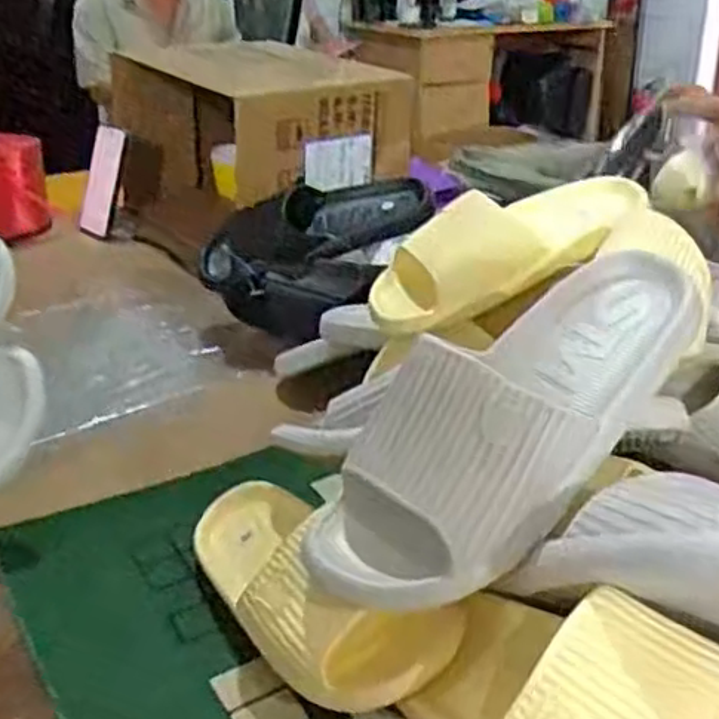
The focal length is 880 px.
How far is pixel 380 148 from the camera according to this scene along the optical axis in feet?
3.94

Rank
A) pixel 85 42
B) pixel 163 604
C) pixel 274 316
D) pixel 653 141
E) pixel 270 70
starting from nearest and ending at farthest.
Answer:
1. pixel 163 604
2. pixel 274 316
3. pixel 270 70
4. pixel 653 141
5. pixel 85 42

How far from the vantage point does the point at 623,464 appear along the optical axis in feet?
1.77

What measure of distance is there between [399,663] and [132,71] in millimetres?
1114

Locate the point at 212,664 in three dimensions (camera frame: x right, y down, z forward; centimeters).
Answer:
(-9.1, 19.1, 56.0)

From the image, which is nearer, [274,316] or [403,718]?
[403,718]

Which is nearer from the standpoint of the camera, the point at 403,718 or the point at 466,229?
the point at 403,718

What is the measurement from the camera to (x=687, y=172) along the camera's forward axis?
134.9 cm

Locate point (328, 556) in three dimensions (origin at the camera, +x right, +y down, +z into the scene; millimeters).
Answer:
(-17, 110, 493)

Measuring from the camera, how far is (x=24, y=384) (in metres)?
0.67

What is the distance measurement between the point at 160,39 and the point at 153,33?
3.1 cm

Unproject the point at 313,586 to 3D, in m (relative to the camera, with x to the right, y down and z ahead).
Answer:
(-0.026, 0.131, 0.510)

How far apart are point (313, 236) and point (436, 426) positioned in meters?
0.51

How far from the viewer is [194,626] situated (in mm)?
583

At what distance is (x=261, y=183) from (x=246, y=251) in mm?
216

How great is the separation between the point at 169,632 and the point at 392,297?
0.974 ft

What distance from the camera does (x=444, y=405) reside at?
19.21 inches

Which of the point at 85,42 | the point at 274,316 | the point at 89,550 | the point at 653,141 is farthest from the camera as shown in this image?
the point at 85,42

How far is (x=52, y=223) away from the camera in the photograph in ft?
4.46

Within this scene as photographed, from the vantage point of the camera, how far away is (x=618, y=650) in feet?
1.31

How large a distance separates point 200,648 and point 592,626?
0.887 feet

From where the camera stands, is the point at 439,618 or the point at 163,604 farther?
the point at 163,604

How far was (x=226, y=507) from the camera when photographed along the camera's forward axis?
651 millimetres
